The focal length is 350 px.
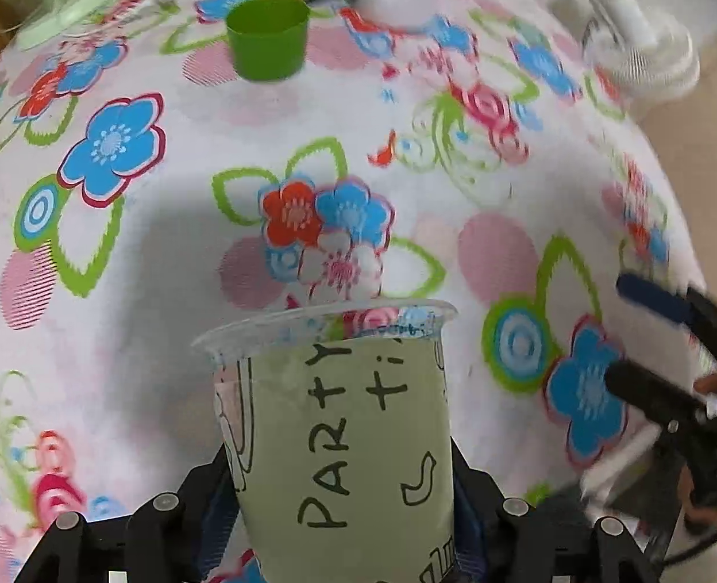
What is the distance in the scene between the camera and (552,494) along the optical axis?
165mm

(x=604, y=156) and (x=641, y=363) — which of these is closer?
(x=641, y=363)

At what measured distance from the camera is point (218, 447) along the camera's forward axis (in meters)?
0.148

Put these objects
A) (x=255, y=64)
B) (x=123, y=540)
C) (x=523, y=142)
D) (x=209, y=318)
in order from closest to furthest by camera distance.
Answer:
(x=123, y=540), (x=209, y=318), (x=255, y=64), (x=523, y=142)

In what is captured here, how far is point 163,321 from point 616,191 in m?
0.338

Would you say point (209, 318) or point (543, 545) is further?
point (209, 318)

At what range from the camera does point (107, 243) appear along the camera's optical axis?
0.535ft

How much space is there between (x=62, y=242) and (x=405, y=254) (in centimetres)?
20.5

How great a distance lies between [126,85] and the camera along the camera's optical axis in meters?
0.191

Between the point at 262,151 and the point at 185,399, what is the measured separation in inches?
5.58

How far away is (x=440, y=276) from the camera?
18.5 cm

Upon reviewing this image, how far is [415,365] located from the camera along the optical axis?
75mm

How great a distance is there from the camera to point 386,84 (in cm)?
21.5

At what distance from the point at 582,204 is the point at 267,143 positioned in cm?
21.7

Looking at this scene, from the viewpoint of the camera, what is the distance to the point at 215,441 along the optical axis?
0.486ft

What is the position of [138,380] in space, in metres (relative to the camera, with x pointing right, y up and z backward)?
(-0.111, -0.042, -0.149)

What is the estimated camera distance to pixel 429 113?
21.3cm

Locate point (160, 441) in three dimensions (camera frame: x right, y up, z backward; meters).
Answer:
(-0.098, -0.072, -0.144)

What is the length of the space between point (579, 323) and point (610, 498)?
128mm

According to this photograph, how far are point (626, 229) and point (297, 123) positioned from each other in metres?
0.256

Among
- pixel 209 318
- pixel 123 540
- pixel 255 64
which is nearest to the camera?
pixel 123 540

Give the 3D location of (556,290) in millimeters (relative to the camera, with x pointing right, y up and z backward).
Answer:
(123, 5, -196)
